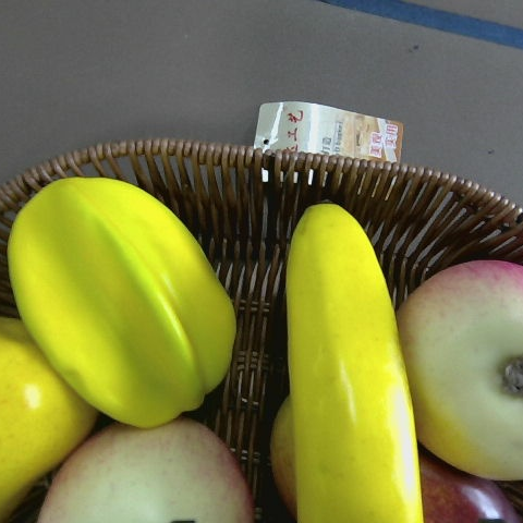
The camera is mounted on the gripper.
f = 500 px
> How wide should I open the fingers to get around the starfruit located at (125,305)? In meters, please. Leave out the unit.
0.069
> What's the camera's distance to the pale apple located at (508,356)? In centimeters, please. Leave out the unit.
16.6
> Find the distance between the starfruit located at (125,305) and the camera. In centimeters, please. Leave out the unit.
17.8
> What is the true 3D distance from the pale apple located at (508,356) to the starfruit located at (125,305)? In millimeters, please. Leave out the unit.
131
